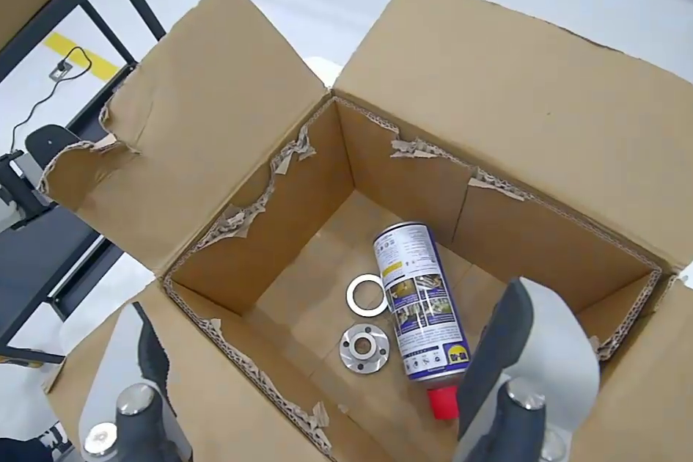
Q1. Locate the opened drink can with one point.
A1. I can't see the opened drink can here.

Q2. Where in the image do you see the box, and how far from the camera (in centimeters)?
A2. <537, 121>, 26 cm

Q3. spray can visible? Reply YES or NO.
A3. YES

